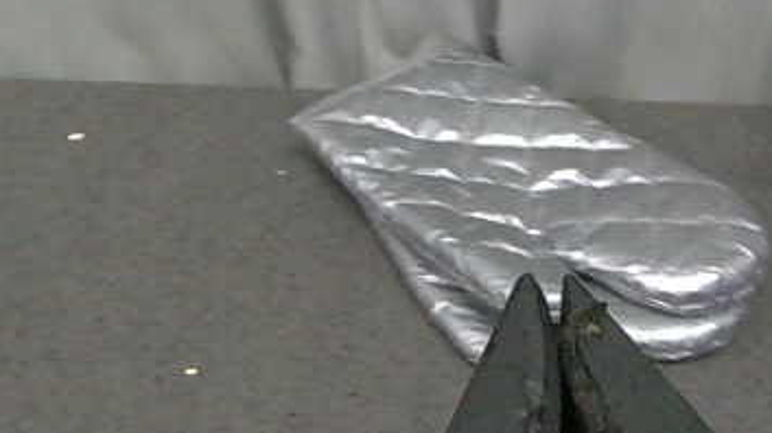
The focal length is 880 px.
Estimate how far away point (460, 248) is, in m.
0.439
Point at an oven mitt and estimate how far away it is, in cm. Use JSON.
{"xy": [488, 182], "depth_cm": 50.8}
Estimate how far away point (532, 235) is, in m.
0.472
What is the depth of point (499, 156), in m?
0.530
